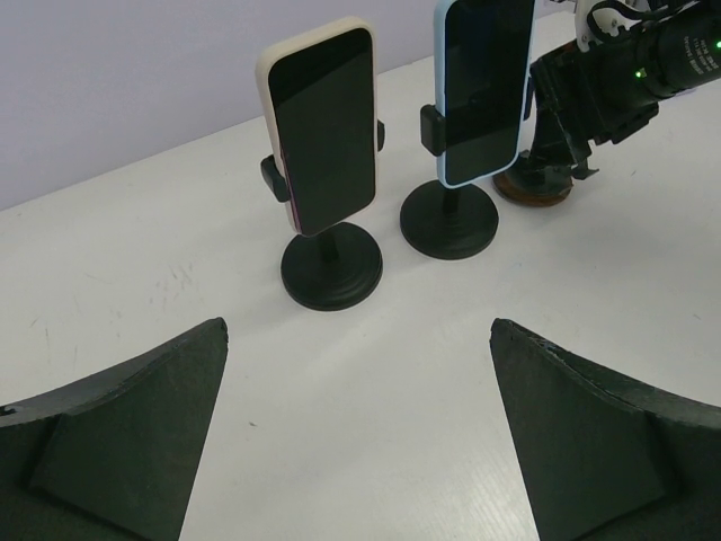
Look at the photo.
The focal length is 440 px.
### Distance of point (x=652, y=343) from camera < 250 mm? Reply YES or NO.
NO

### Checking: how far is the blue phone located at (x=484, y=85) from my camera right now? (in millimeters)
326 mm

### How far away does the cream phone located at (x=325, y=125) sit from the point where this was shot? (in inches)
11.0 in

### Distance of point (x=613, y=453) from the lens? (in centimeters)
7.6 cm

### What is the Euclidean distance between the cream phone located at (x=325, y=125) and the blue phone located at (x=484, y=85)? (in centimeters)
13.2 cm

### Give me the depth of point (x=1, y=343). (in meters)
0.473 m

